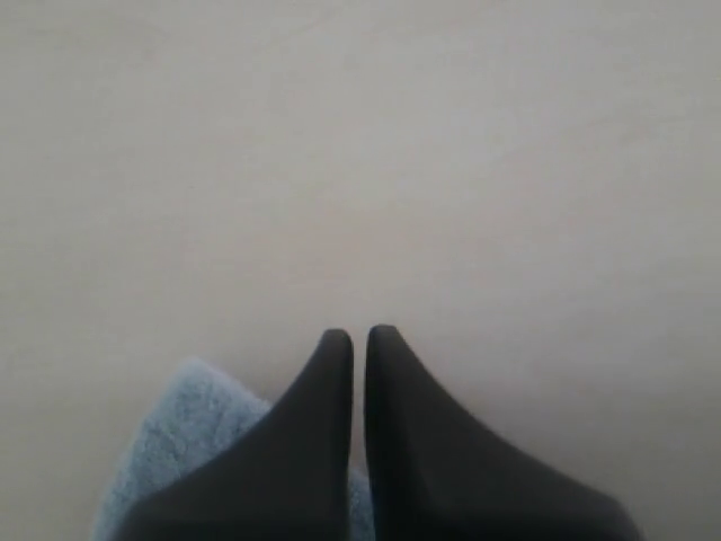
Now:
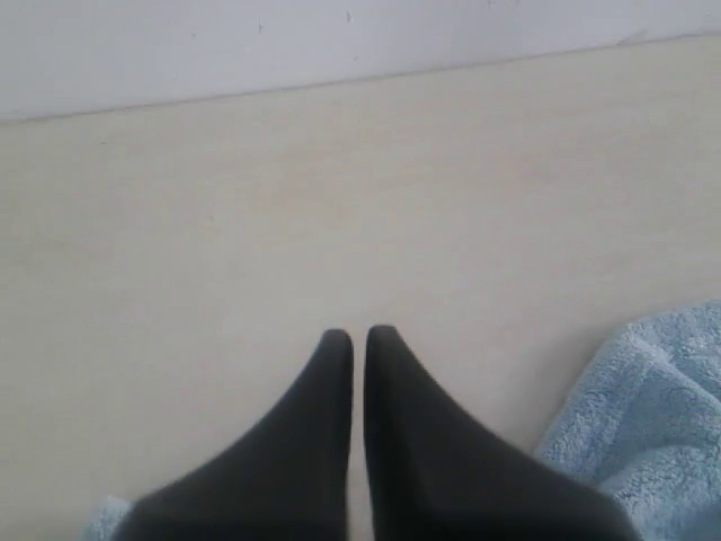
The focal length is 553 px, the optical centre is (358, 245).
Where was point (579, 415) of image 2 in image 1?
out of view
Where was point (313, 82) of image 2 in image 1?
out of view
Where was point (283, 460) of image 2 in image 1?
on the gripper
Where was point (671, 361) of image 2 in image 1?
out of view
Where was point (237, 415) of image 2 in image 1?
[363, 254]
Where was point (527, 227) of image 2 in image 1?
out of view
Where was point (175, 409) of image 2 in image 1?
[279, 240]
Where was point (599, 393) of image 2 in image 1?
out of view
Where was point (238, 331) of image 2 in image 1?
[363, 144]
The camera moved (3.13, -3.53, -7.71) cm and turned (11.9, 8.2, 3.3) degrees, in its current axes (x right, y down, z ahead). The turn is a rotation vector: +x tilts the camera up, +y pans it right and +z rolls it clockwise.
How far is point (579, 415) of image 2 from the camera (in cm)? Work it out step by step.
Match in image 1: out of view, so can't triangulate
Depth ≈ 24.9 cm
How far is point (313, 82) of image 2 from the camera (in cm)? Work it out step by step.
Match in image 1: out of view, so can't triangulate
Depth ≈ 36.0 cm
